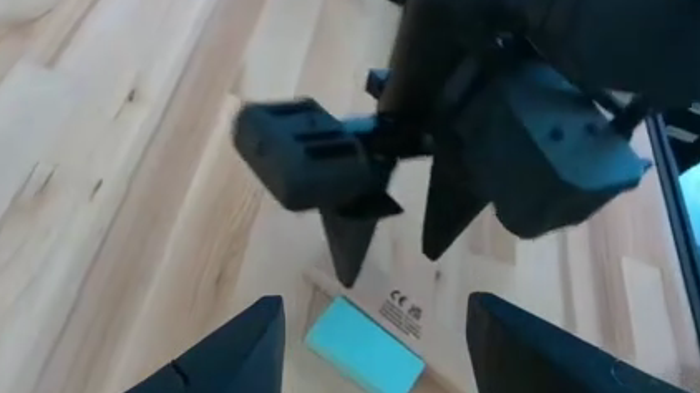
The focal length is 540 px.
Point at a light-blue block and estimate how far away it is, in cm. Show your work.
Position in the image: (347, 339)
Edge pixels: (319, 316), (411, 388)
Size in the image = √((411 − 319)² + (388 − 316)²) = 117 px
Actual size ≈ 6.2 cm
Distance = focal length × actual size / size in the image = 540 × 6.2 / 117 = 28.6 cm
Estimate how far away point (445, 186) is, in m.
0.293
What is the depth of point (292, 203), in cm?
18.9
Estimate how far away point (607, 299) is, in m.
0.374
